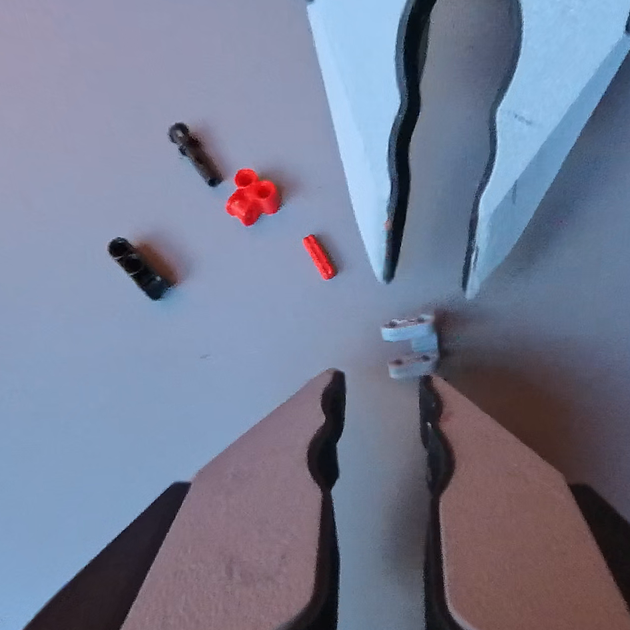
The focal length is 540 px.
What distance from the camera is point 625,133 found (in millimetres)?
177

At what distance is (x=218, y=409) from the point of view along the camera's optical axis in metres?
0.170

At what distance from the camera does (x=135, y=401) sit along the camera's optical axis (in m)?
0.177

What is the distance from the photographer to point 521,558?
0.070 meters

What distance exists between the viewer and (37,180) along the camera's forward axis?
221 millimetres

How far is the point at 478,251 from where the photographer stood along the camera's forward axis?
5.46 inches

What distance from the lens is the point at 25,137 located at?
23.0 centimetres

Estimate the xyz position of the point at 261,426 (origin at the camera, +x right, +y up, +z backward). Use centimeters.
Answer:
(-1.0, -2.4, -10.9)

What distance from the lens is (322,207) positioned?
19.1cm

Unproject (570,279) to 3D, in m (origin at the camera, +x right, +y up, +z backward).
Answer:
(0.079, 0.009, -0.161)

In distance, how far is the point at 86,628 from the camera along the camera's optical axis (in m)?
0.067

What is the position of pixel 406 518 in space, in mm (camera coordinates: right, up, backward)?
(26, -60, -143)
